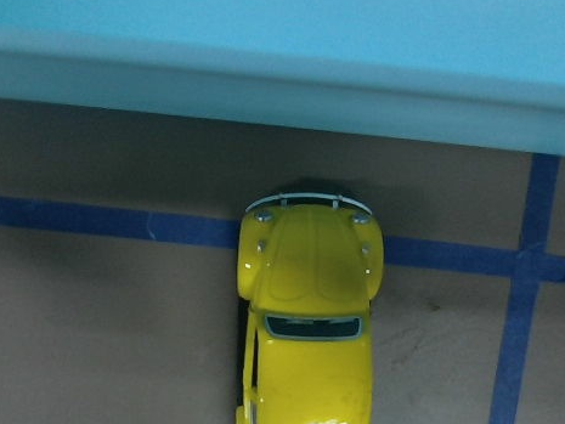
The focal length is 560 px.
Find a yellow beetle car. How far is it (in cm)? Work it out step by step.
Location: (309, 246)
Edges: (244, 356), (371, 357)
Apparent span = sqrt((371 - 244)^2 + (357 - 356)^2) = 127 px
Physical span ≈ 4.0 cm
Distance from the camera = focal length * physical span / apparent span = 560 * 4.0 / 127 = 17.6 cm
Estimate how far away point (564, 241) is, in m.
0.206
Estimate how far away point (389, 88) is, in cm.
10.0
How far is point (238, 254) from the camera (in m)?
0.186
